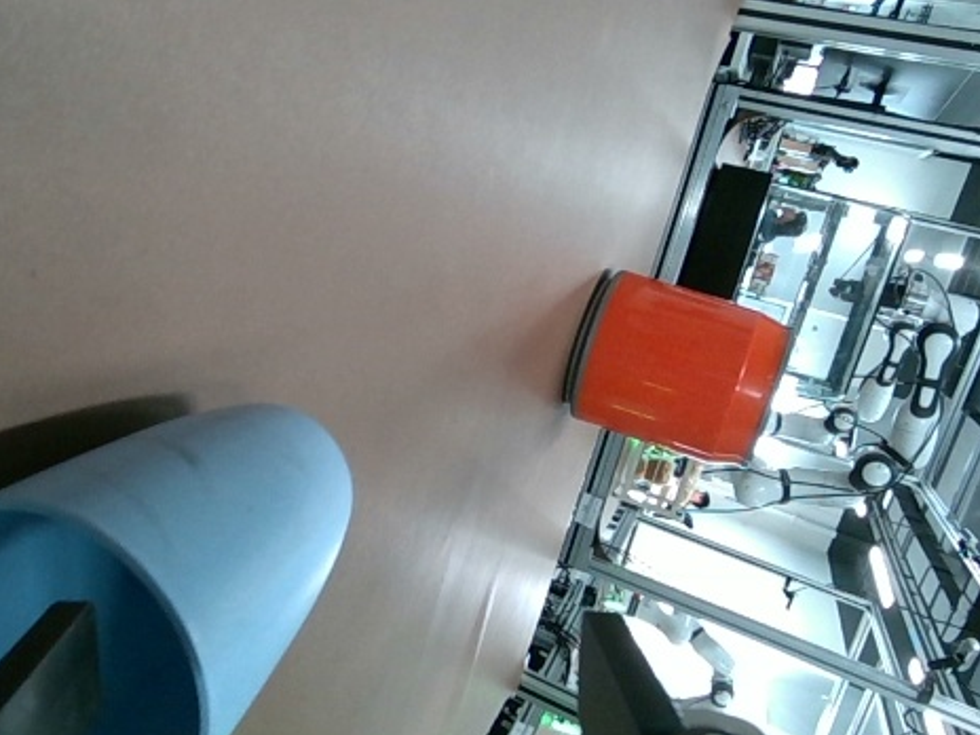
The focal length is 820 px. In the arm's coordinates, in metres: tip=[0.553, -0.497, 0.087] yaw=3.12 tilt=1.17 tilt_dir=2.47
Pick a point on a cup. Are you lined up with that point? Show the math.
Cup: pixel (163, 558)
Going straight down, the gripper lands at: (221, 596)
Error right in the picture ~ -0.004 m
Error up in the picture ~ 0.013 m
Picture right, in the arm's axes = (cos(yaw), sin(yaw)) = (cos(3.12), sin(3.12)) = (-1.000, 0.022)
Picture up, in the arm's axes = (-sin(yaw), cos(yaw)) = (-0.022, -1.000)
Move = error right * picture right + error up * picture up = -0.004 * (-1.000, 0.022) + 0.013 * (-0.022, -1.000) = (0.004, -0.013) m
Target = tip + move = (0.553, -0.497) + (0.004, -0.013) = (0.557, -0.510) m
Distance to move = sqrt(0.004**2 + (-0.013)**2) = 0.014 m
Lined up (within 0.02 m)? 0.014 < 0.02, so yes
